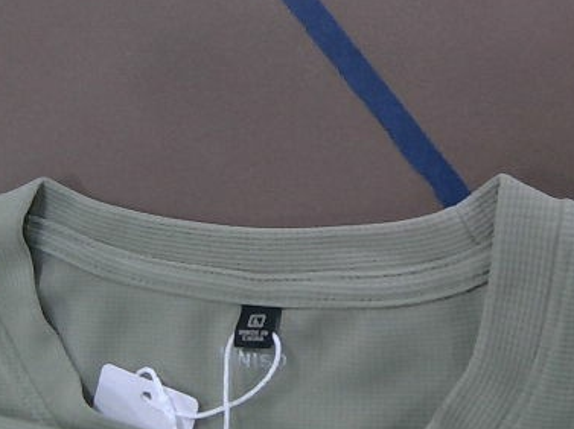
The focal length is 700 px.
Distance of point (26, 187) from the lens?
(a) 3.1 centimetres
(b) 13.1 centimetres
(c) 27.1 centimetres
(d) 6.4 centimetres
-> c
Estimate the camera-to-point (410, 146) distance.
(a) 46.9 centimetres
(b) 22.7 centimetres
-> b
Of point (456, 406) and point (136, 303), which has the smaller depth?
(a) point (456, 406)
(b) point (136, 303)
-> a
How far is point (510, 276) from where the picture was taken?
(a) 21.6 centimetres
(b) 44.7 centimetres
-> a
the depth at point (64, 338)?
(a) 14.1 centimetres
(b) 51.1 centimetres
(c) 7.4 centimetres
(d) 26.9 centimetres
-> d
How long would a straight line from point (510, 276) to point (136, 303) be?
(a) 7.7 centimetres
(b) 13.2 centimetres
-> b
